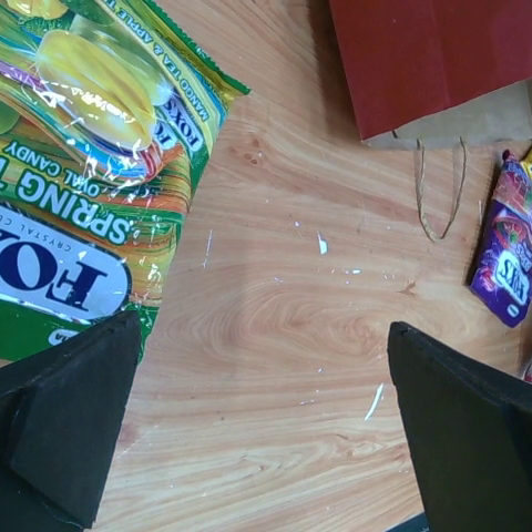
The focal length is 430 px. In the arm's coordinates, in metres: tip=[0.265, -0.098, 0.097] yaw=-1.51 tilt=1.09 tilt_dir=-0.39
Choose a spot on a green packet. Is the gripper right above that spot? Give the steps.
Green packet: at (63, 121)
Going straight down, the gripper lands at: (164, 312)
Error right in the picture ~ -0.054 m
Error up in the picture ~ 0.073 m
Picture right, in the arm's axes = (cos(yaw), sin(yaw)) = (cos(-1.51), sin(-1.51)) = (0.061, -0.998)
Picture up, in the arm's axes = (-sin(yaw), cos(yaw)) = (0.998, 0.061)
Move = error right * picture right + error up * picture up = -0.054 * (0.061, -0.998) + 0.073 * (0.998, 0.061) = (0.070, 0.058) m
Target = tip + move = (0.265, -0.098) + (0.070, 0.058) = (0.335, -0.040) m
Length of the move = sqrt(0.070**2 + 0.058**2) = 0.091 m
Lined up (within 0.02 m)? 0.091 >= 0.02, so no
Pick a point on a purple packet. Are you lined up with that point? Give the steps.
Purple packet: at (519, 216)
Going straight down, the gripper lands at: (164, 312)
Error right in the picture ~ 0.403 m
Error up in the picture ~ 0.099 m
Picture right, in the arm's axes = (cos(yaw), sin(yaw)) = (cos(-1.51), sin(-1.51)) = (0.061, -0.998)
Picture up, in the arm's axes = (-sin(yaw), cos(yaw)) = (0.998, 0.061)
Move = error right * picture right + error up * picture up = 0.403 * (0.061, -0.998) + 0.099 * (0.998, 0.061) = (0.123, -0.396) m
Target = tip + move = (0.265, -0.098) + (0.123, -0.396) = (0.388, -0.494) m
Length of the move = sqrt(0.123**2 + (-0.396)**2) = 0.415 m
Lined up (within 0.02 m)? 0.415 >= 0.02, so no
